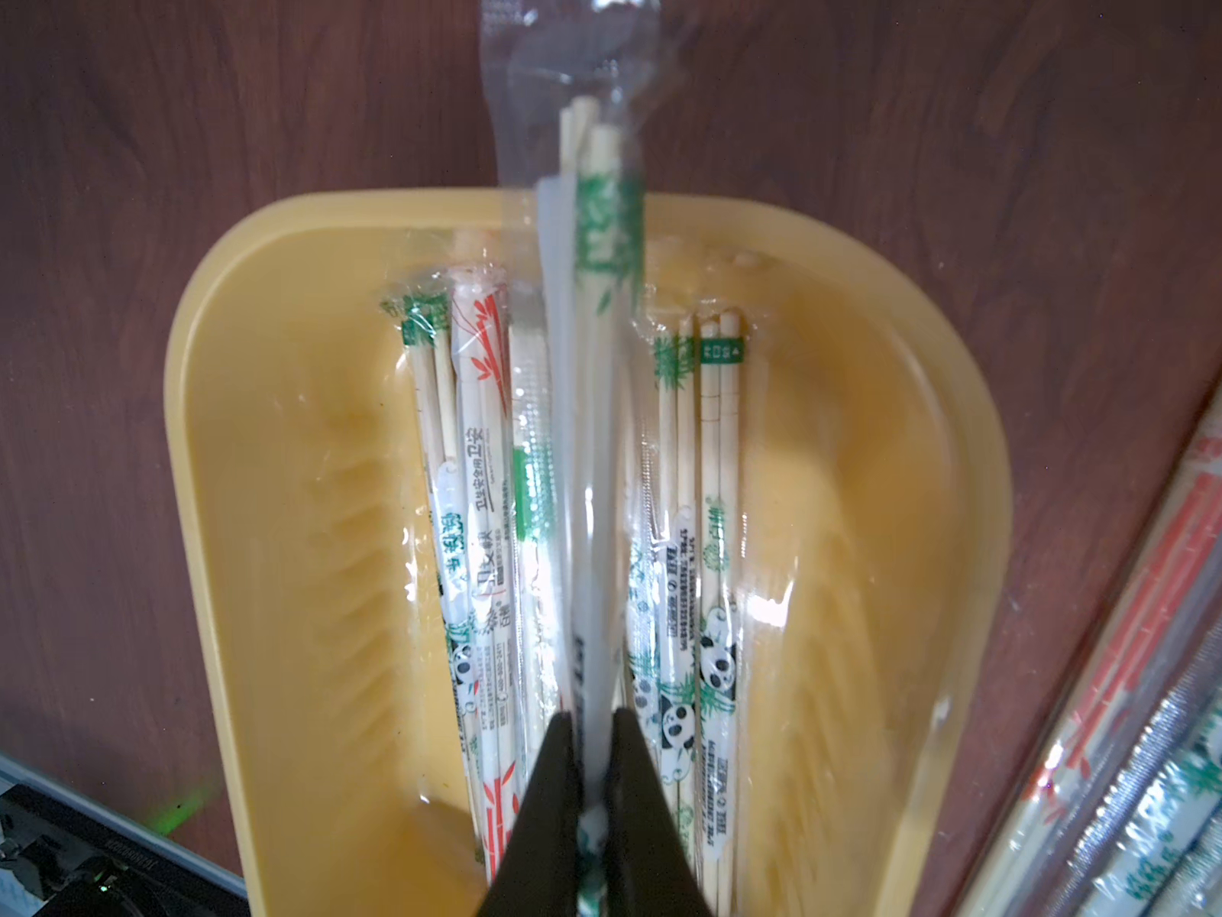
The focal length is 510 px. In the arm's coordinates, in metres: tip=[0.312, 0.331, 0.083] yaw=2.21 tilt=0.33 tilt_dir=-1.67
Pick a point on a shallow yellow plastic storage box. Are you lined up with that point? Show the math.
Shallow yellow plastic storage box: pixel (341, 628)
Spot straight below the gripper: (654, 597)
Offset right in the image: about -0.099 m
Offset up in the image: about -0.019 m
Image right, in the arm's axes = (cos(yaw), sin(yaw)) = (cos(2.21), sin(2.21)) = (-0.597, 0.803)
Image up, in the arm's axes = (-sin(yaw), cos(yaw)) = (-0.803, -0.597)
Move = offset right * image right + offset up * image up = -0.099 * (-0.597, 0.803) + (-0.019) * (-0.803, -0.597) = (0.074, -0.068) m
Target = tip + move = (0.312, 0.331) + (0.074, -0.068) = (0.386, 0.263) m
Length of the move = sqrt(0.074^2 + (-0.068)^2) = 0.100 m
Lined up (within 0.02 m)? 0.100 >= 0.02, so no
